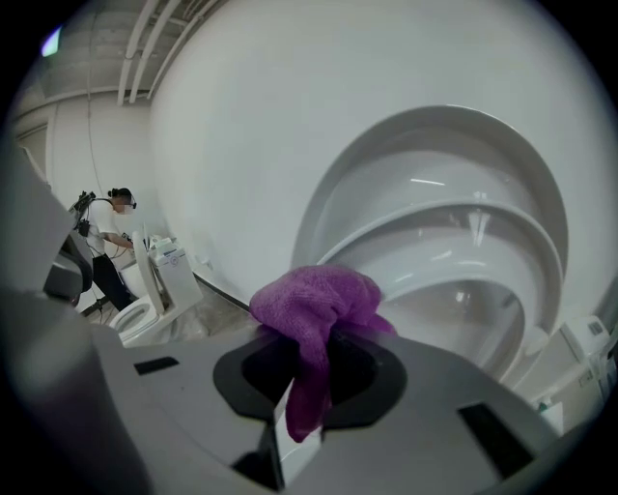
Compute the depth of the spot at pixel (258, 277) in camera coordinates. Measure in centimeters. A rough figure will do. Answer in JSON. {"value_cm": 82}
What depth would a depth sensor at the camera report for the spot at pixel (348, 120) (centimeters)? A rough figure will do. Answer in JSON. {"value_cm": 35}
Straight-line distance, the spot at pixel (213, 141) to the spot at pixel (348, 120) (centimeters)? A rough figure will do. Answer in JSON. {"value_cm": 73}
